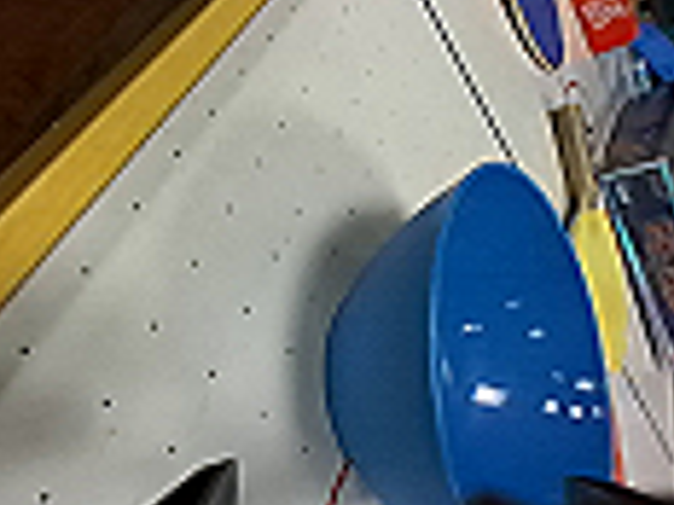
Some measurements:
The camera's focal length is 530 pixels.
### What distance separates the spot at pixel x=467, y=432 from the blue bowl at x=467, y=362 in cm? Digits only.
3.2

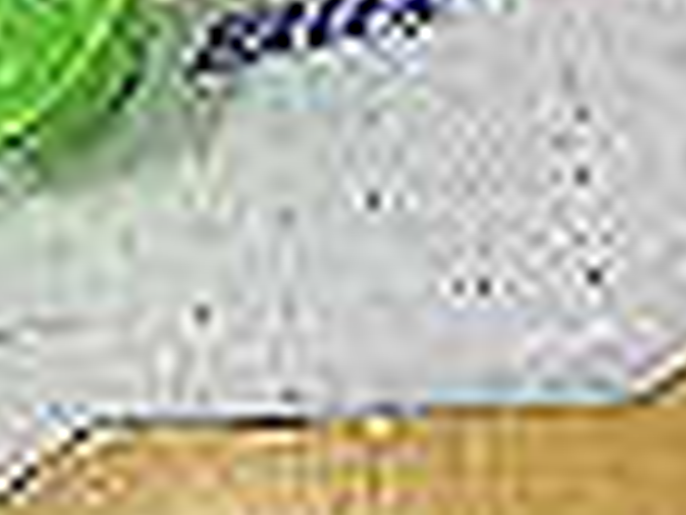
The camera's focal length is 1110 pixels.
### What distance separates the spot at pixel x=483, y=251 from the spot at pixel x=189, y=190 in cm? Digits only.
8.9

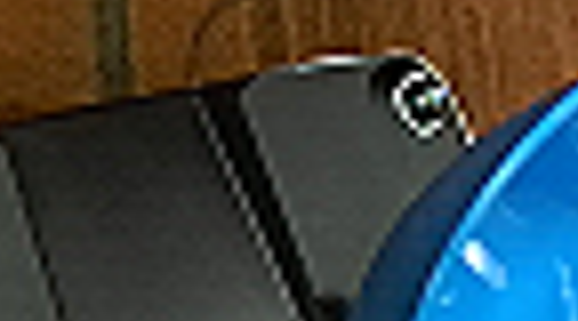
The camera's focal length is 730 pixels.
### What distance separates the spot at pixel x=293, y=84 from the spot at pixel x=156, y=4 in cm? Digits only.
33.4

